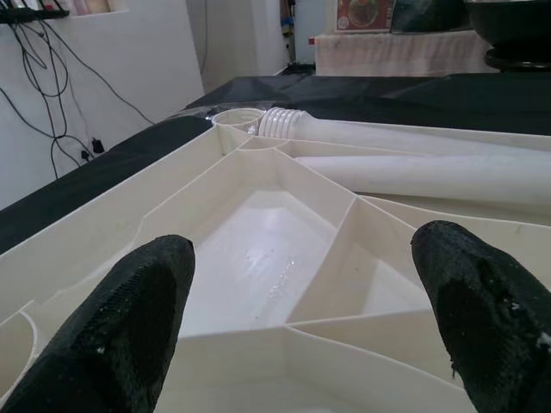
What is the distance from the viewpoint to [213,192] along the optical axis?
27.4 centimetres

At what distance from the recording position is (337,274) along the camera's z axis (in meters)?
0.194

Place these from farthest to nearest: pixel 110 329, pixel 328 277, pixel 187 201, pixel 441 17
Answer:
pixel 441 17 → pixel 187 201 → pixel 328 277 → pixel 110 329

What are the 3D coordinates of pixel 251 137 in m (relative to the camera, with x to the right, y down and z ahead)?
(-0.024, -0.060, 0.311)

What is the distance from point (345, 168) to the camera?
0.259 m

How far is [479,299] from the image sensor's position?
70 millimetres

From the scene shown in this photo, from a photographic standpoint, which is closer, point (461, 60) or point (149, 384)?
point (149, 384)

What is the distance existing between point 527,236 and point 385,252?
0.068 metres

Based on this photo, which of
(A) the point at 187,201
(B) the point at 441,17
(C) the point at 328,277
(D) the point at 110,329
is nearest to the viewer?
(D) the point at 110,329

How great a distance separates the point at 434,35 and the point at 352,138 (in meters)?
0.885

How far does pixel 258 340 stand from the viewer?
0.134 meters

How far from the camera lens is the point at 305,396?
135 mm

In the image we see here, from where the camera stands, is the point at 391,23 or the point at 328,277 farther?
the point at 391,23

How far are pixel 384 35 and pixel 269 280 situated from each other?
1026mm

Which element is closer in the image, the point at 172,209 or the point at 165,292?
the point at 165,292

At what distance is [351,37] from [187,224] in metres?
0.990

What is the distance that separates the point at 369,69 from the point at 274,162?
93.0 centimetres

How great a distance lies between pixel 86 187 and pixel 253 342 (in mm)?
249

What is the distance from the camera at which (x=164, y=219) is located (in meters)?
0.239

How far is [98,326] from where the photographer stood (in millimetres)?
62

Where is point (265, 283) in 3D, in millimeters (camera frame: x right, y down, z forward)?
(-7, 46, 204)

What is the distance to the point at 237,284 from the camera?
0.205 m

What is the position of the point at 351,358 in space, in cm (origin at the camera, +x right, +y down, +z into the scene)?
(2.6, 5.6, 12.7)
